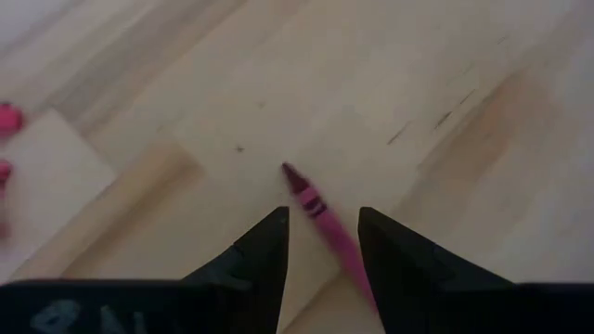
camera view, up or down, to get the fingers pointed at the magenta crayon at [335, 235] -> Down, as the camera sees it.
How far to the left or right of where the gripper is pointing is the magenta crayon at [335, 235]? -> Approximately 0.5 cm to the right.
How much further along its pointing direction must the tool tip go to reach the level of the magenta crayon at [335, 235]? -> I'd say 1.4 cm.
